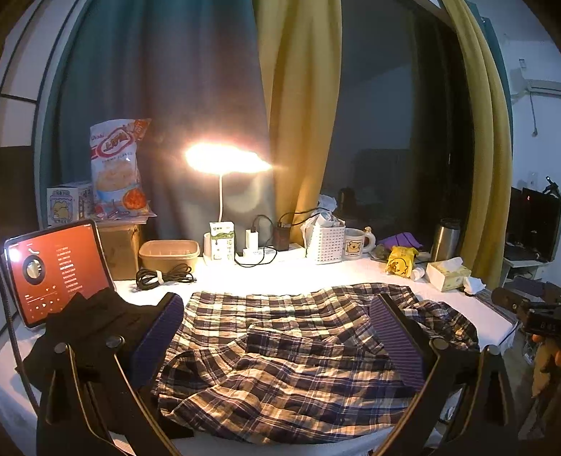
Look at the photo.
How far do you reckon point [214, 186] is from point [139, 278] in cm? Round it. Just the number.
32
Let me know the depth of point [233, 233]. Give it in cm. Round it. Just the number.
61
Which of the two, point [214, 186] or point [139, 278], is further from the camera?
point [214, 186]
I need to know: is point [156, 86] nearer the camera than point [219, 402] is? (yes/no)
No.
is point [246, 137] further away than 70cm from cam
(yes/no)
No.
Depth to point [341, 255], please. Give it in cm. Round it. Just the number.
68
